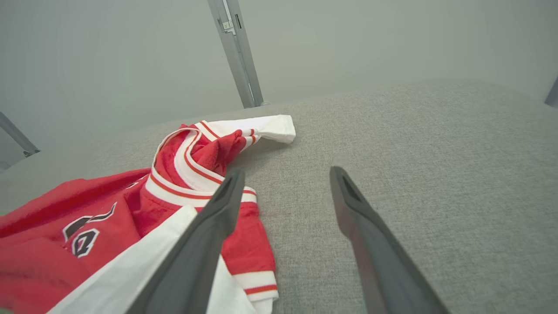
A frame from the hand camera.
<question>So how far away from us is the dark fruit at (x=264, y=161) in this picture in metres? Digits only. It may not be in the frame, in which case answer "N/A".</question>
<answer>N/A</answer>
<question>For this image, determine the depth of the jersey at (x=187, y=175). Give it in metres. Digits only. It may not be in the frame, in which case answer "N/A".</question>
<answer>0.212</answer>
